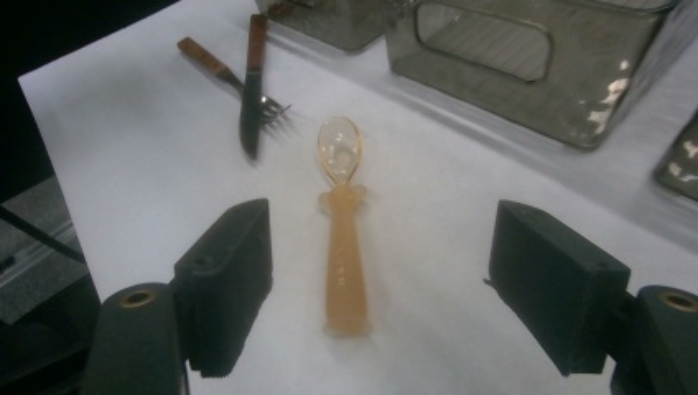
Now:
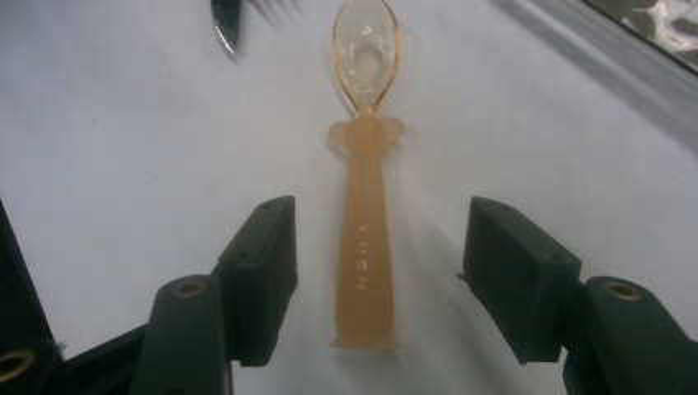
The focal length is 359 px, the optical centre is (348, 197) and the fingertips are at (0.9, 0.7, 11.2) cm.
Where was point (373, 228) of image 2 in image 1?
[348, 250]
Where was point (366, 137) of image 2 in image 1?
[341, 198]
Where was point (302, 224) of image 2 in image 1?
[301, 262]
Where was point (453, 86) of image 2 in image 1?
[400, 163]
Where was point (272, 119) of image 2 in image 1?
[279, 198]
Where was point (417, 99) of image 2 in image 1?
[377, 175]
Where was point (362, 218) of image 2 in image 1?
[341, 245]
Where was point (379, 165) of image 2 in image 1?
[352, 215]
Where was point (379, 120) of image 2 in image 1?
[350, 188]
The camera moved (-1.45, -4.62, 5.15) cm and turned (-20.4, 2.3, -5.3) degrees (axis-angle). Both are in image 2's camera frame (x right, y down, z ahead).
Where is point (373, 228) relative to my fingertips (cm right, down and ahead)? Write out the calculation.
In image 1: (348, 250)
Lens distortion: small
Corrected for the turn = (348, 250) rotated by (20.4, -2.3, 5.3) degrees = (334, 120)
Parallax in y = 120 - 228 = -108 px
Pixels from centre = 120 - 197 = -77 px
Depth = (focal length * move down - pixels from centre * move ahead) / parallax = (359 * (-4.62) - (-77) * 5.15) / (-108) = (-1658.58 - (-396.55)) / (-108) = -1262.03 / (-108) = 11.7 cm
Right of the camera = (x - centre x) * depth / focal length = (373 - 348) * 11.7 / 359 = 0.8 cm
Down from the camera = (y - centre y) * depth / focal length = (228 - 197) * 11.7 / 359 = 1.0 cm
From the fingertips = (right, down, depth) - fingertips = (0.8, 1.0, 11.7) - (0.9, 0.7, 11.2) = (-0.1, 0.3, 0.5) cm
If I closed now, would that point be between the fingertips? yes
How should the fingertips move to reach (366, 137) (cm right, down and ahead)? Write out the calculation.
In image 1: (341, 198)
Lens distortion: small
Corrected for the turn = (341, 198) rotated by (20.4, -2.3, 5.3) degrees = (332, 63)
Parallax in y = 63 - 137 = -74 px
Pixels from centre = 63 - 197 = -134 px
Depth = (focal length * move down - pixels from centre * move ahead) / parallax = (359 * (-4.62) - (-134) * 5.15) / (-74) = (-1658.58 - (-690.1)) / (-74) = -968.48 / (-74) = 13.1 cm
Right of the camera = (x - centre x) * depth / focal length = (366 - 348) * 13.1 / 359 = 0.7 cm
Down from the camera = (y - centre y) * depth / focal length = (137 - 197) * 13.1 / 359 = -2.2 cm
From the fingertips = (right, down, depth) - fingertips = (0.7, -2.2, 13.1) - (0.9, 0.7, 11.2) = (-0.2, -2.9, 1.9) cm
If I closed now, would that point be between the fingertips? no
